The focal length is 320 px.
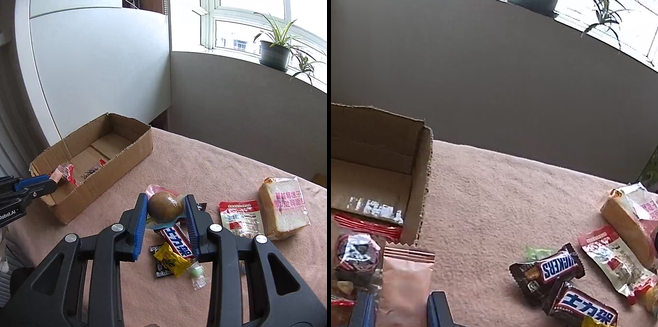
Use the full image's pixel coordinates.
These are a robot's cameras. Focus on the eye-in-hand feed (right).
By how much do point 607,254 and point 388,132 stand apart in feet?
0.90

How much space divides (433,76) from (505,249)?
611 millimetres

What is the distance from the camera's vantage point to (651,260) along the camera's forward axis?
34.8 cm

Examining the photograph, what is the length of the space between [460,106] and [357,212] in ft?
2.09

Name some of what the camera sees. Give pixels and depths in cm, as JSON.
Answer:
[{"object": "pale pink candy sachet", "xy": [405, 302], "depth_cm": 11.0}, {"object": "bagged bread loaf", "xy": [629, 212], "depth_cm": 39.1}, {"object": "bench", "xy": [510, 197], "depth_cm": 37.2}, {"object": "red-and-white pouch", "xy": [617, 261], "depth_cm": 33.1}]

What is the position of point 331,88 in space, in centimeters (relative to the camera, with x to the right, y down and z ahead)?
(-41.1, -21.3, 74.4)

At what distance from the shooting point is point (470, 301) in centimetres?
23.2

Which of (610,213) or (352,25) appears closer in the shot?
(610,213)

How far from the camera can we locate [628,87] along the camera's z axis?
944 millimetres

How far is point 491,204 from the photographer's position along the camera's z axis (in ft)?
1.14

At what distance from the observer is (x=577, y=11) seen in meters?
1.57

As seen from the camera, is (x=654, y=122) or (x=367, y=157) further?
(x=654, y=122)

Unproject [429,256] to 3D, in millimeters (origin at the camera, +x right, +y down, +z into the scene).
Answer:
(-26, 39, 126)

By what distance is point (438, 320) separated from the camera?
94 millimetres

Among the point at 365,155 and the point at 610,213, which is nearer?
the point at 365,155

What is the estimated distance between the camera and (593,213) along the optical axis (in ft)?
1.36

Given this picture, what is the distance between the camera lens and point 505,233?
1.039 feet

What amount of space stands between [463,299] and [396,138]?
0.574 feet
